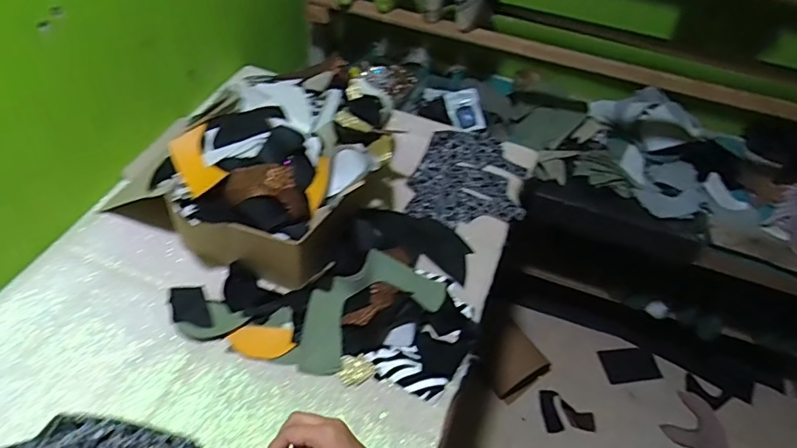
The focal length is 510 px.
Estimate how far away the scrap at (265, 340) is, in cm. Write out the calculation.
Opposite edges: (227, 339), (296, 343)
True span ≈ 8.9 cm
Span in pixels = √((296 − 227)² + (343 − 339)²) = 69 px
Depth = focal length × true span / span in pixels = 510 × 8.9 / 69 = 65.8 cm
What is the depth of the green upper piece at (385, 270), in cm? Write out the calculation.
Opposite edges: (297, 366), (434, 280)
True span ≈ 21.6 cm
Span in pixels = √((434 − 297)² + (366 − 280)²) = 162 px
Depth = focal length × true span / span in pixels = 510 × 21.6 / 162 = 68.0 cm
